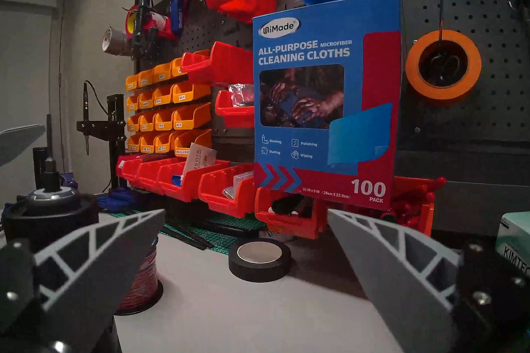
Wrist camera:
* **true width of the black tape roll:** 0.104m
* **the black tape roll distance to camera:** 0.398m
